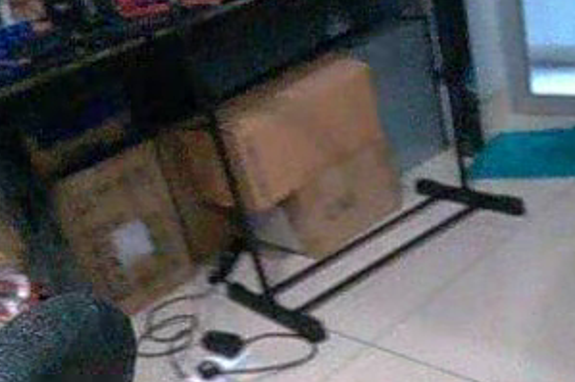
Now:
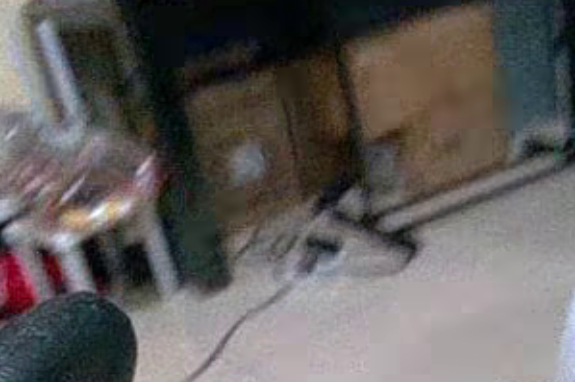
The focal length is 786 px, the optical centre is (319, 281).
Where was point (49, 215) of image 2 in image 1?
out of view
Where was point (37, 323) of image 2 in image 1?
on the gripper
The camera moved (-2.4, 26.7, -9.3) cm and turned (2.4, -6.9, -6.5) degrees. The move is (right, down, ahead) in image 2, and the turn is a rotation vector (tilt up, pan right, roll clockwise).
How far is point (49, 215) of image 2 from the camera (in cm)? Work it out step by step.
Match in image 1: out of view, so can't triangulate
Depth by eye ≈ 163.5 cm
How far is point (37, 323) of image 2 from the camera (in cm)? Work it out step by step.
Match in image 1: it moves with the camera, so can't triangulate
Depth by eye ≈ 8.5 cm
